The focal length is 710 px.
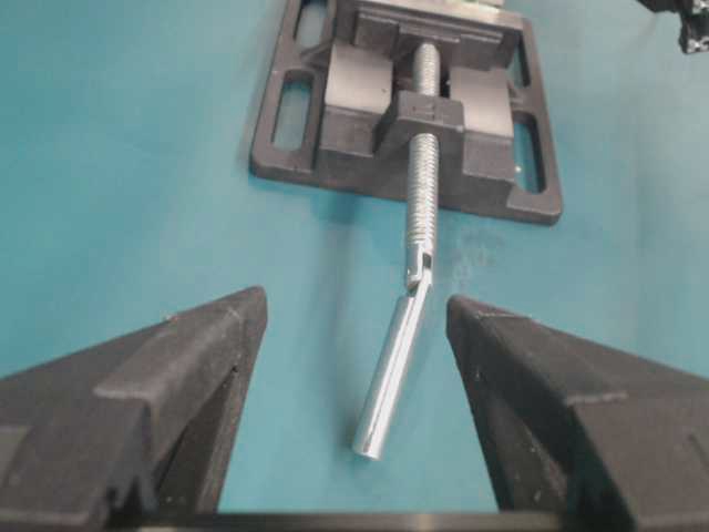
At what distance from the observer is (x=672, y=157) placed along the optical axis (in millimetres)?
414

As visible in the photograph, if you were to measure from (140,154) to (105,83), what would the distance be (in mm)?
56

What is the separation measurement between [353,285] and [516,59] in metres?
0.225

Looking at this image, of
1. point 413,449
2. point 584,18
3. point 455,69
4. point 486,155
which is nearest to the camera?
point 413,449

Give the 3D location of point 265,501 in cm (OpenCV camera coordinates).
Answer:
(-2.7, 8.4, 24.6)

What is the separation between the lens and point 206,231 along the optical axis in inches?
12.46

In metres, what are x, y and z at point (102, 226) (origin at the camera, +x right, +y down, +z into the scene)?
(-0.105, -0.015, 0.308)

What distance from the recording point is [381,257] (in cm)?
32.5

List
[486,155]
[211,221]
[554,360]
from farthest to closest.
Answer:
1. [486,155]
2. [211,221]
3. [554,360]

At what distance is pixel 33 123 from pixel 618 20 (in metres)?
0.401

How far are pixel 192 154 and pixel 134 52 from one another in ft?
0.281

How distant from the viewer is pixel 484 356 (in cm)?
12.2

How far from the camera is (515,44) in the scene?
1.248 feet

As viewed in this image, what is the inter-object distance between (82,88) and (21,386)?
1.007ft

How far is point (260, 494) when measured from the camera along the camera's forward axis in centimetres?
24.7

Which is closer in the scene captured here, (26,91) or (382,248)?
(382,248)

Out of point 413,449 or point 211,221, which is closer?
point 413,449

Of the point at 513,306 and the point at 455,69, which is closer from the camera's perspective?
the point at 513,306

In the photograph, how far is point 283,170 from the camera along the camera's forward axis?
339mm

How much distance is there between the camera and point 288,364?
11.07 inches

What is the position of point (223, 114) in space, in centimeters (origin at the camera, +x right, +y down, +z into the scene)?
(-6.2, -7.7, 36.7)

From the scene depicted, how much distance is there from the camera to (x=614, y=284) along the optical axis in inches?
13.41

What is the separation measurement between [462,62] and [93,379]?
1.088 ft
